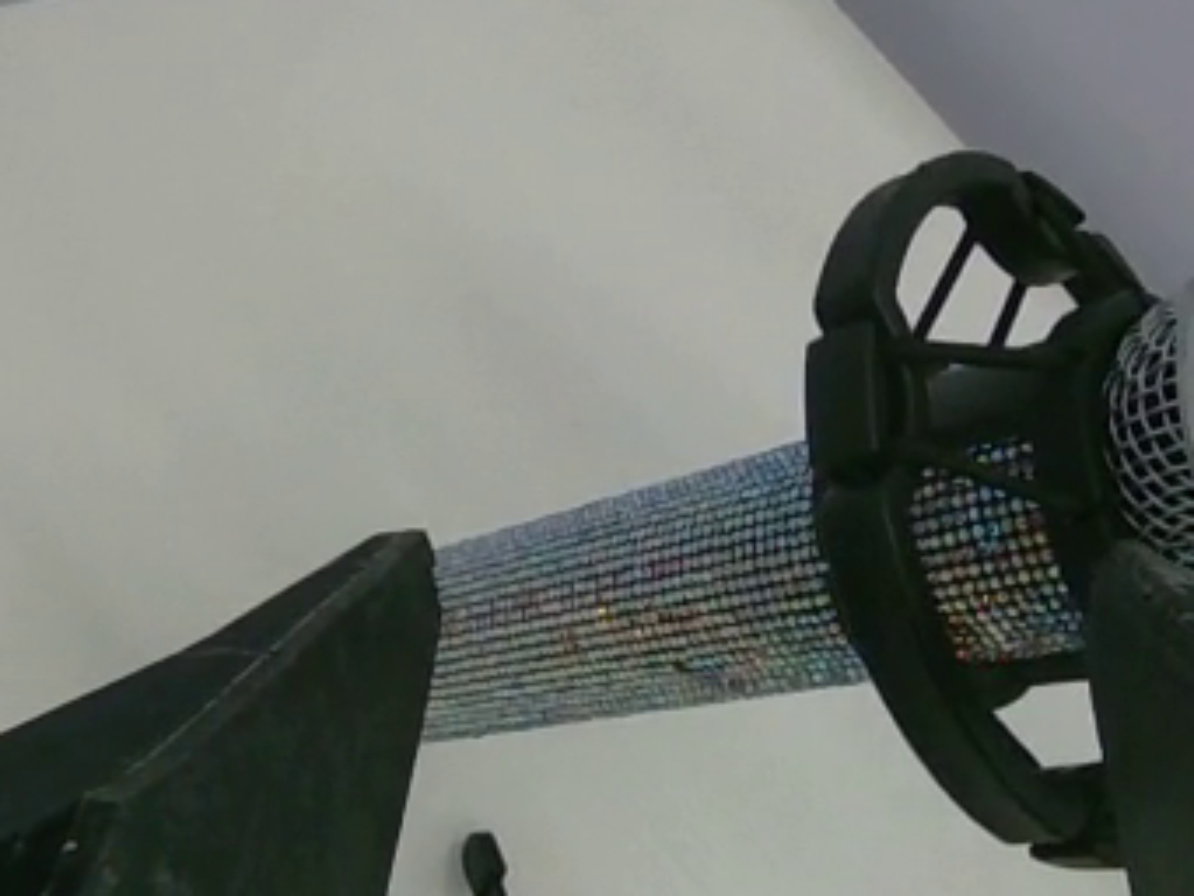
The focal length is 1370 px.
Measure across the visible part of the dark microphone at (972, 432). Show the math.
Physical span ≈ 7.2 cm
Opposite edges: (950, 159), (992, 675)
Span in pixels = √((992 − 950)² + (675 − 159)²) = 518 px
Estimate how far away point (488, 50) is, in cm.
69.6
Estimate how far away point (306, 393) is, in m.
0.528
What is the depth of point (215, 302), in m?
0.530
